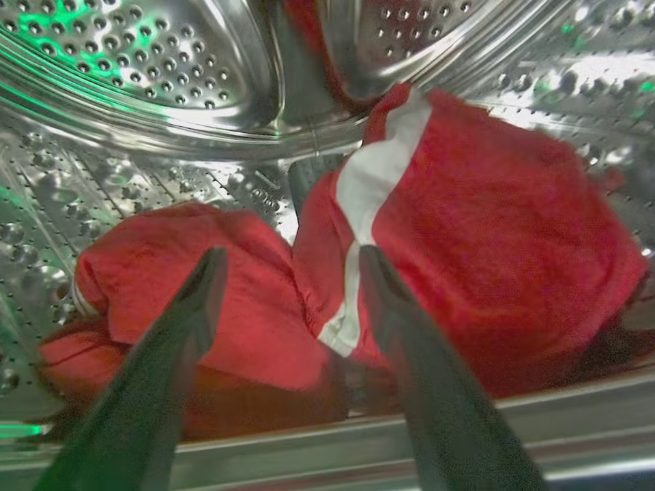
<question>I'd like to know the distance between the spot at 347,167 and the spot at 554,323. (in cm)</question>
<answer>Around 15.2 cm.</answer>
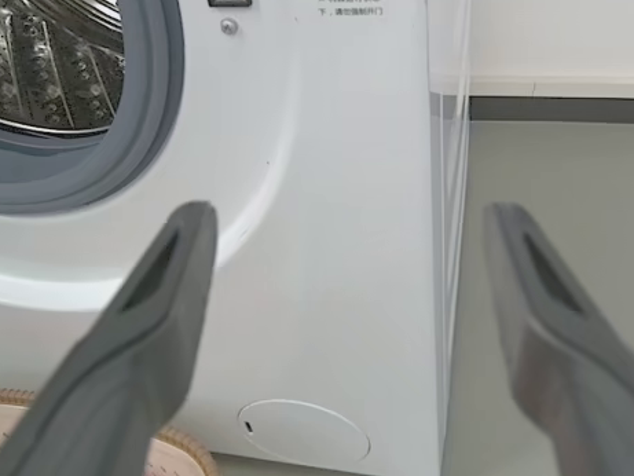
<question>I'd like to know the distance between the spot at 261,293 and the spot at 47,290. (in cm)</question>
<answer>Around 19.1 cm.</answer>
